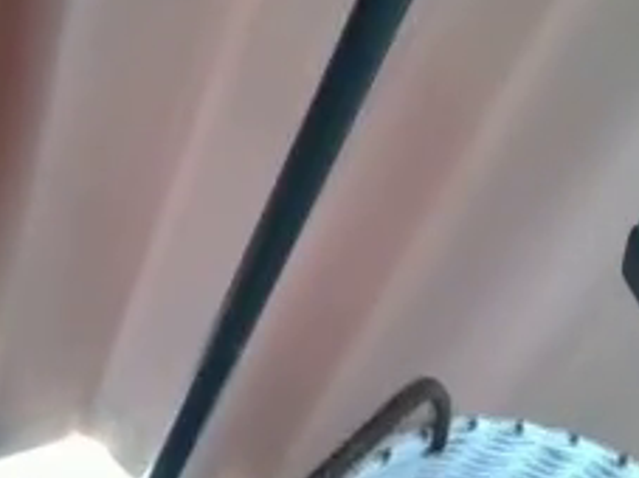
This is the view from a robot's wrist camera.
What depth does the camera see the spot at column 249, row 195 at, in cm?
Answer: about 65.4 centimetres
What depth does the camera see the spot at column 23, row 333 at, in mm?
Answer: about 762 millimetres
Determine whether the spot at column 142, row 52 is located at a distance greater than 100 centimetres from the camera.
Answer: no
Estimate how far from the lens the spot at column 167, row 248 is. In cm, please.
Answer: about 68.7 centimetres
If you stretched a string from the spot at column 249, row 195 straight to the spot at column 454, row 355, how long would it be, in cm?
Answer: about 21.8 centimetres
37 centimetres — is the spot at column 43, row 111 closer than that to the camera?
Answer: no
